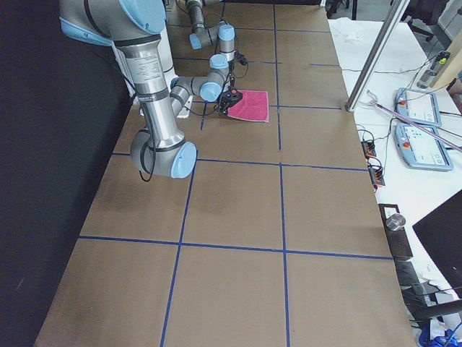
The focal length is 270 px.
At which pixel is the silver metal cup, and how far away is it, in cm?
(396, 221), 108.7 cm
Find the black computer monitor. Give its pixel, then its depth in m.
(441, 230), 0.879 m
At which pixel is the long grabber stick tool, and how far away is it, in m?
(375, 101), 1.618 m
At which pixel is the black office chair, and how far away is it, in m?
(423, 14), 3.010 m
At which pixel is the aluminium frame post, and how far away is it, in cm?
(398, 11), 101.4 cm
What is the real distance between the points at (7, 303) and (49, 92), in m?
0.688
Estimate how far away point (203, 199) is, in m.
1.128
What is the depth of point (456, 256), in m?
0.841
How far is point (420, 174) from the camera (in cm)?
132.4
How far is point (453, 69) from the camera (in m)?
1.601
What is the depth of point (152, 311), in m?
0.891
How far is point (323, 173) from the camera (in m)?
1.211
